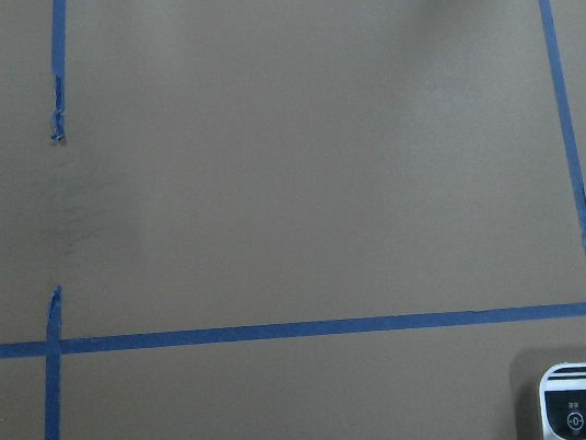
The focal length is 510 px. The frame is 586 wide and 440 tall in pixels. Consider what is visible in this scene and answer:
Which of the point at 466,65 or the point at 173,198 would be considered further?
the point at 466,65

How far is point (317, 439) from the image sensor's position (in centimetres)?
35.2

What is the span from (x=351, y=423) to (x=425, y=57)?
0.947 feet

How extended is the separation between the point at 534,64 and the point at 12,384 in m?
0.464

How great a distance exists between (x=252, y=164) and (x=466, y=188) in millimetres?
167

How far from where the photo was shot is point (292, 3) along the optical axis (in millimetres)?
414

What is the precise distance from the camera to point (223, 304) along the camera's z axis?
36.5 centimetres

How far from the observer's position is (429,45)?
0.416 meters

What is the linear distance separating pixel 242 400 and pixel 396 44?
0.300m

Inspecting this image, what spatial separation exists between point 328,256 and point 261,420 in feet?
0.408

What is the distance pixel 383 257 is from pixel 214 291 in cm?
12.7

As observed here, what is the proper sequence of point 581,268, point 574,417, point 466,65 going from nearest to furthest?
1. point 574,417
2. point 581,268
3. point 466,65

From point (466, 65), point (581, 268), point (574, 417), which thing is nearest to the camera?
point (574, 417)

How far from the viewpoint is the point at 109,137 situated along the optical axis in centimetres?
38.2

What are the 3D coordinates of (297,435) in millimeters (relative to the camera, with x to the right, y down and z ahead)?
(3, 149, 352)

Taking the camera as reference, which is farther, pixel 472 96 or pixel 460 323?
pixel 472 96

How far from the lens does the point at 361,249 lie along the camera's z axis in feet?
1.248

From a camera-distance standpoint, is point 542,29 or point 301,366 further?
point 542,29

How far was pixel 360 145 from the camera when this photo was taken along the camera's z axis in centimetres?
39.6

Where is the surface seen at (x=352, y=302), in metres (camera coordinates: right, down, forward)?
(0.044, 0.061, 0.372)

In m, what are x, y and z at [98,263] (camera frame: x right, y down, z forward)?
(-0.138, 0.031, 0.364)

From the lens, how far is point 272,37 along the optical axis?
407 millimetres

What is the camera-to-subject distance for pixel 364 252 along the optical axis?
380 mm
